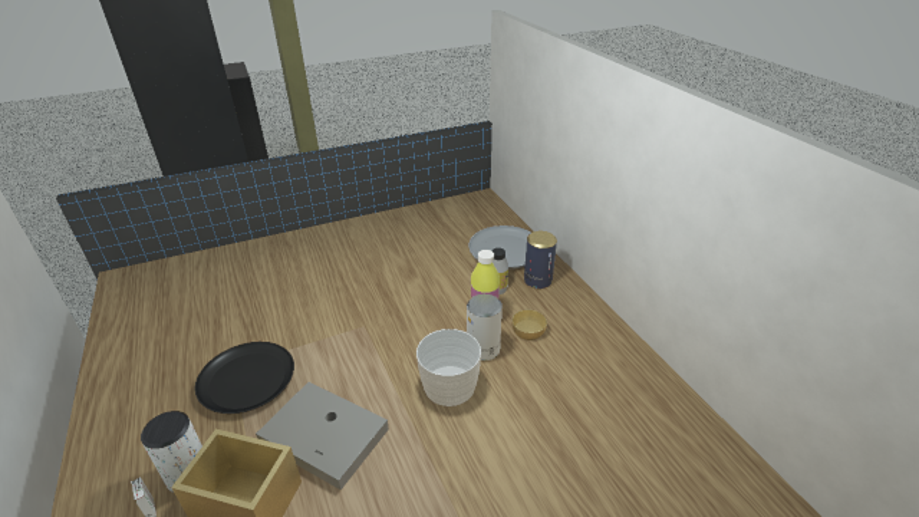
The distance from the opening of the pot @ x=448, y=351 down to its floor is 0.088 meters.
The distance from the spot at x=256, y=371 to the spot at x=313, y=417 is 0.191 meters.
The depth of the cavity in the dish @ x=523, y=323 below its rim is 0.024 meters.
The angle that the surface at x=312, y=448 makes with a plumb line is 89 degrees.
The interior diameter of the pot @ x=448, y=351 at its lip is 0.111 meters.
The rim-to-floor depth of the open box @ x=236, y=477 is 0.082 meters.
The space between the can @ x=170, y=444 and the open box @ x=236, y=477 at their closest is 0.019 meters.
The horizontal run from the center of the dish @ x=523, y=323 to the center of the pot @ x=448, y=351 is 0.220 meters.
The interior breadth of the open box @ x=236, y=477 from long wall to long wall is 0.084 meters.
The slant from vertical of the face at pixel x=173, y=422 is 90 degrees.
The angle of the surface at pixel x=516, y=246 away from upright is 90 degrees.
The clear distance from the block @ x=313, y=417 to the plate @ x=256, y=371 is 0.032 meters.
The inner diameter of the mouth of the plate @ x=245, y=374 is 0.173 meters.
